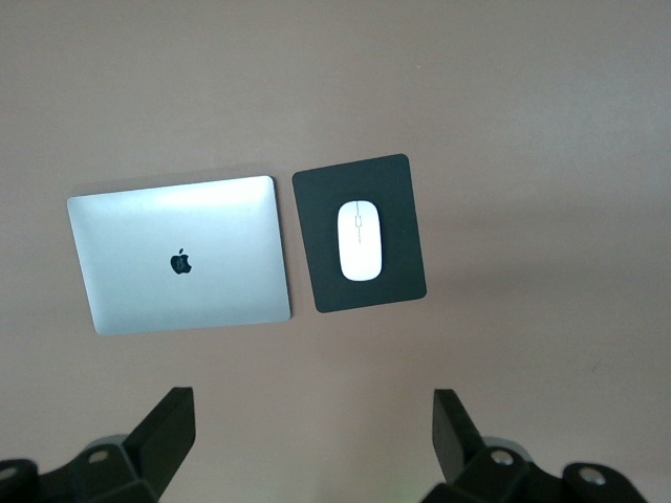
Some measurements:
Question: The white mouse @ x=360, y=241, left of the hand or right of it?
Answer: right

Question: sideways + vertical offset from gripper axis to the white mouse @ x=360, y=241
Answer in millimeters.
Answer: 39 mm to the right / 47 mm up

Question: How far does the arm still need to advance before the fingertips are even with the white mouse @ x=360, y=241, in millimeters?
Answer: around 406 mm

